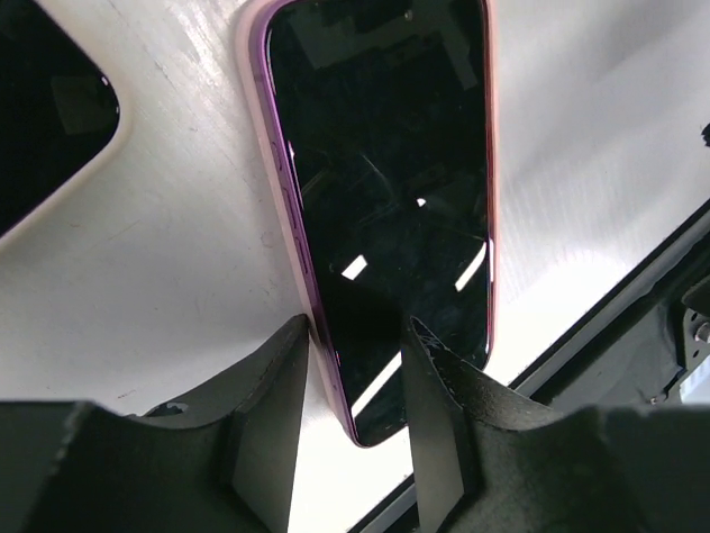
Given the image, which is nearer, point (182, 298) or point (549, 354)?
point (182, 298)

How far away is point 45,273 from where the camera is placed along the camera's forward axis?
0.111m

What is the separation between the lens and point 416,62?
0.398ft

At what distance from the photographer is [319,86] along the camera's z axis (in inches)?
4.41

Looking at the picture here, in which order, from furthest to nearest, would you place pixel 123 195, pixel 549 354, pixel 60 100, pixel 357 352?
pixel 549 354 → pixel 357 352 → pixel 123 195 → pixel 60 100

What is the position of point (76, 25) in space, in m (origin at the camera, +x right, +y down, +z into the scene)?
(-0.060, -0.052, 0.096)

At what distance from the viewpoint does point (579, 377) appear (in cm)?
24.8

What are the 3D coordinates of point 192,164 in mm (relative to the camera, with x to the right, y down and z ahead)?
(-43, -27, 117)

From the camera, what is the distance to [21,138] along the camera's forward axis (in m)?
0.091

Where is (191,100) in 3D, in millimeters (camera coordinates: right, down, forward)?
(-41, -41, 111)

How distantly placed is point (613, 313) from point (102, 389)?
254 mm

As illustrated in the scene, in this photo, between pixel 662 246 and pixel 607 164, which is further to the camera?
pixel 662 246

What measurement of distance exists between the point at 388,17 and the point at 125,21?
2.46 inches

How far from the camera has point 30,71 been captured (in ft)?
0.287

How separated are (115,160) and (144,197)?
0.011 m

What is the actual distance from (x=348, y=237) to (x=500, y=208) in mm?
73

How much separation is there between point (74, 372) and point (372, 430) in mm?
97

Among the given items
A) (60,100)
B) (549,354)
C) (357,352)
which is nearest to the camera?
(60,100)

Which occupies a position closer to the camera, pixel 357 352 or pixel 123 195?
pixel 123 195

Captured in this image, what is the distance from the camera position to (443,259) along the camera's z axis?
14.9 centimetres

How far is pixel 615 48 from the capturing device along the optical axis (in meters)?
0.168

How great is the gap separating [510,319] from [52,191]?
0.585 ft

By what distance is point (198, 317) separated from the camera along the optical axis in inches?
5.25
